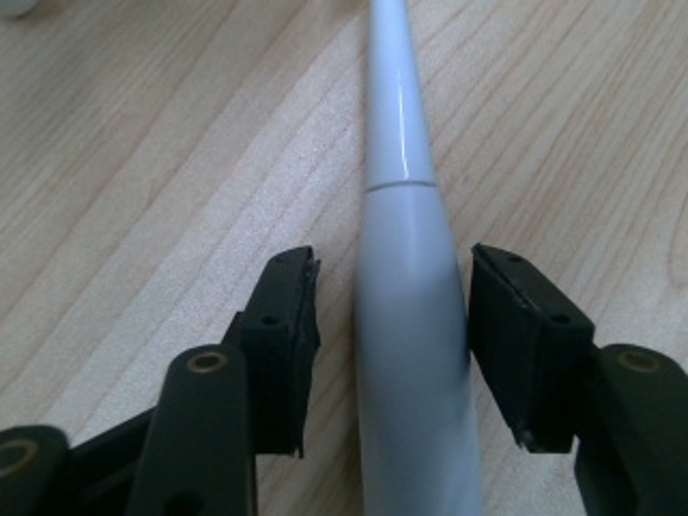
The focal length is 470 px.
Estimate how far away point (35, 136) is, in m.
0.111
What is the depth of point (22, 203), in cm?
11.0
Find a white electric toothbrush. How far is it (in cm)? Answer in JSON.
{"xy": [405, 323], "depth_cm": 8.6}
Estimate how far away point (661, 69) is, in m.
0.121
